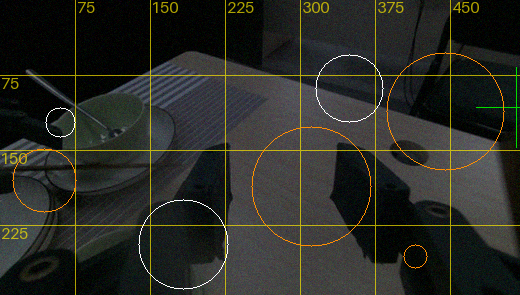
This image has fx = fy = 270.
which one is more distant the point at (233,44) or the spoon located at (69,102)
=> That's the point at (233,44).
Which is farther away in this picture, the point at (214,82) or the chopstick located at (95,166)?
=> The point at (214,82) is farther.
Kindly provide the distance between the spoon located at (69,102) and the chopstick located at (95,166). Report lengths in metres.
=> Somewhere around 0.119 m.
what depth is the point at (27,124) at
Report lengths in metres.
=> Maybe 0.267 m.
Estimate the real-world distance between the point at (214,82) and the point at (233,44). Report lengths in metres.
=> It comes to 1.143 m.
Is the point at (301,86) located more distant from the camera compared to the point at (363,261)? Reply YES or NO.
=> YES
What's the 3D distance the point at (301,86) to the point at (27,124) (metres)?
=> About 0.408 m, straight-line.
